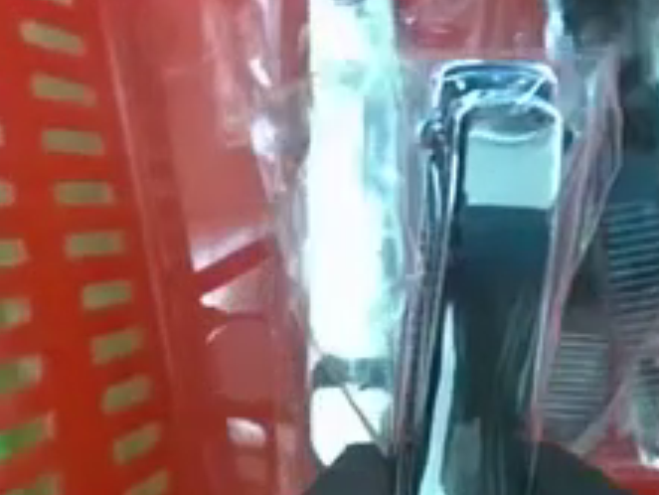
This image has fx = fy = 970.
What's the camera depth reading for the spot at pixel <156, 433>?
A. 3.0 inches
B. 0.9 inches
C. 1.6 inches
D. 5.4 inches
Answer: D
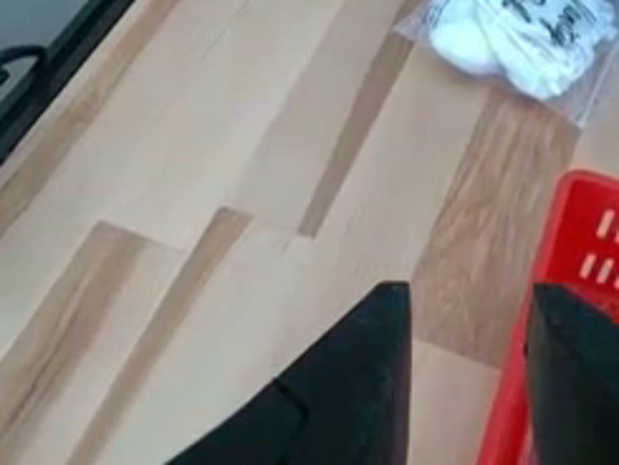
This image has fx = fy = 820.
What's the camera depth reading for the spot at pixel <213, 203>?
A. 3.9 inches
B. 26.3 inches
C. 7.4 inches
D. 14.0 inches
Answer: D
